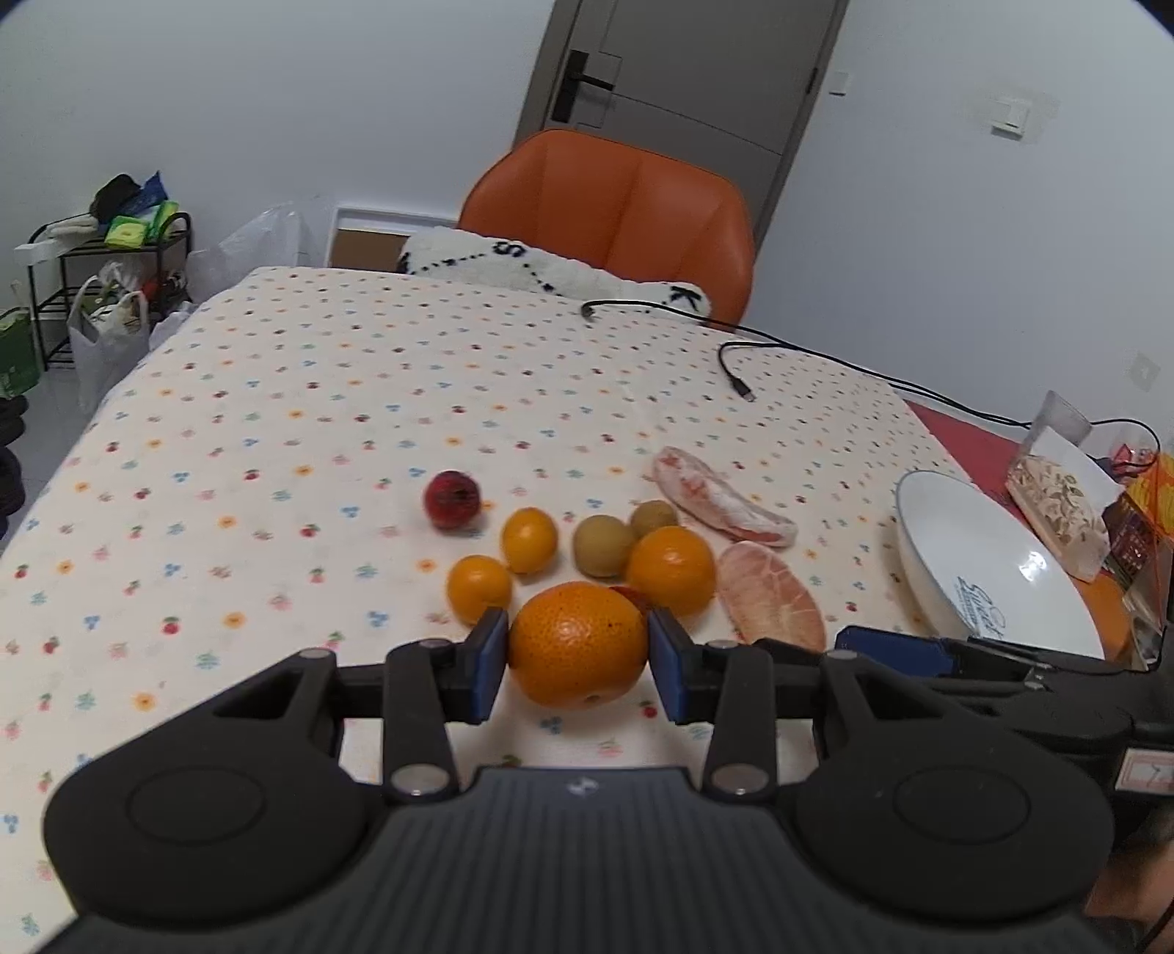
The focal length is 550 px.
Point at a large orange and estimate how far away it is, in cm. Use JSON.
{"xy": [577, 641], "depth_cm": 13.4}
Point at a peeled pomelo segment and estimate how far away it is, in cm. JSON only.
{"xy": [768, 604], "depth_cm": 22.6}
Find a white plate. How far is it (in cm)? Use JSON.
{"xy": [980, 574], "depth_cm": 31.2}
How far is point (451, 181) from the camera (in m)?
1.411
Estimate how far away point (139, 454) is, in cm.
20.3
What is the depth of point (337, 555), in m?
0.201
